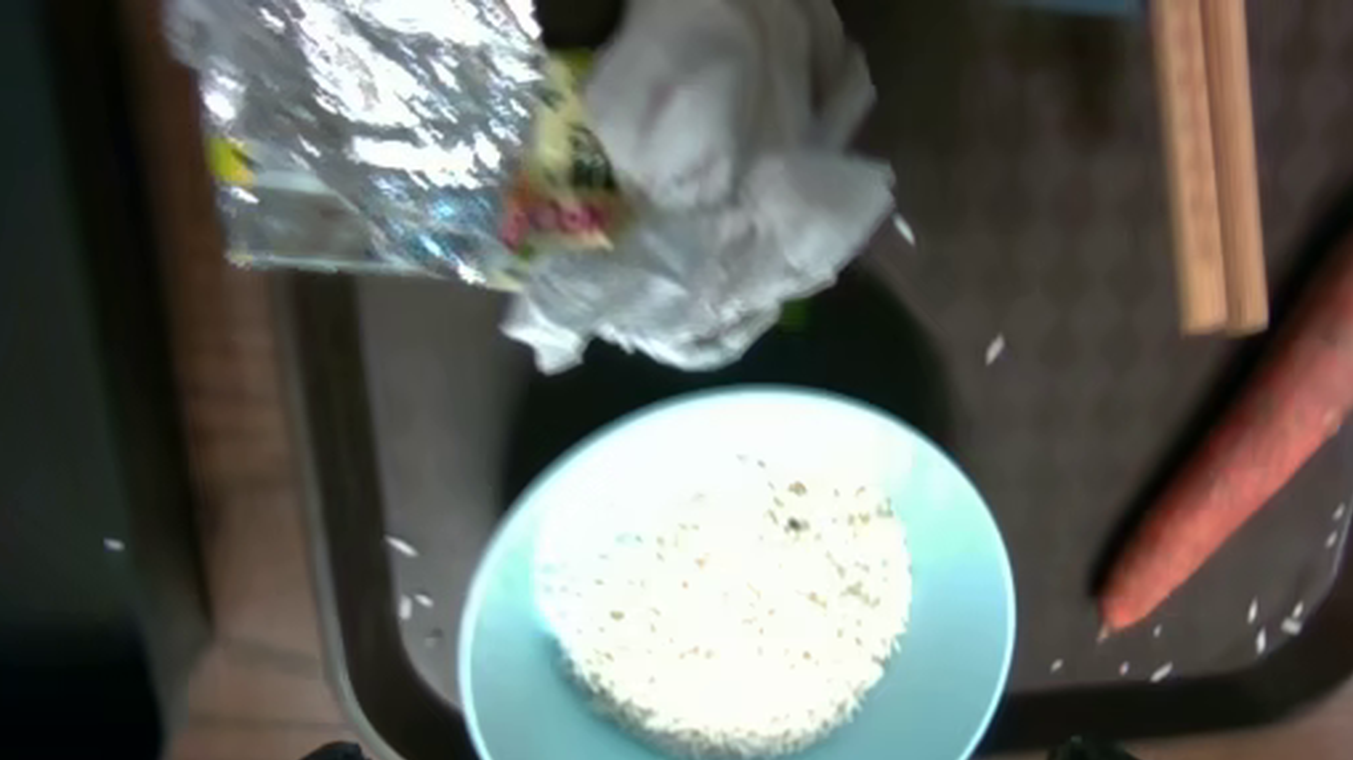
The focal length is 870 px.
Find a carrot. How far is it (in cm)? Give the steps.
Location: (1287, 399)
Edges: (1246, 383), (1322, 446)
Apparent size = √((1322 - 1246)² + (446 - 383)²) = 99 px
Actual size ≈ 2.3 cm
Depth = focal length · actual size / apparent size = 870 · 2.3 / 99 = 20.2 cm
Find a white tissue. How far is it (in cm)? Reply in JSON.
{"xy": [713, 174], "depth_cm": 16.6}
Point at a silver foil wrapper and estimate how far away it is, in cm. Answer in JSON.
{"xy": [368, 134], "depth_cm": 16.8}
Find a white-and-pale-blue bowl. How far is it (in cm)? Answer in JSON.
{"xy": [740, 625], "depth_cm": 21.5}
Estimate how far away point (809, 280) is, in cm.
15.9
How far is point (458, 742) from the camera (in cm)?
23.0
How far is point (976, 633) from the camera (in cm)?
20.0
